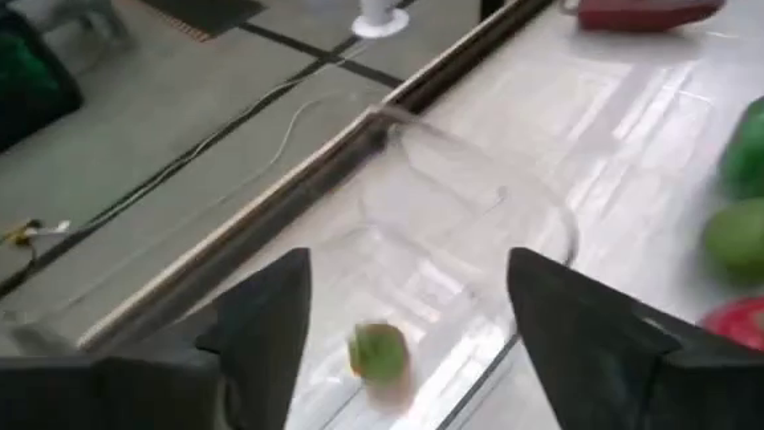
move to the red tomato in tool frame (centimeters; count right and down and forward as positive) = [15.6, 6.5, 6.6]
